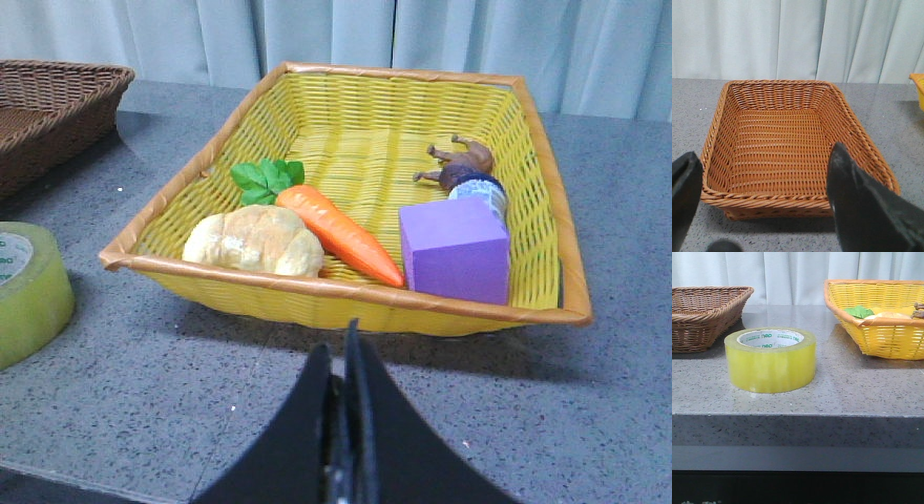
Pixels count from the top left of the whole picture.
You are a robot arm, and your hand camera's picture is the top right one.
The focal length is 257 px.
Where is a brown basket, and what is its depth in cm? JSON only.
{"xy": [785, 142], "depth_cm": 46.7}
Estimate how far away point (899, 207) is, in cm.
7.3
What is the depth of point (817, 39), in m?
0.688
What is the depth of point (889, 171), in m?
0.327
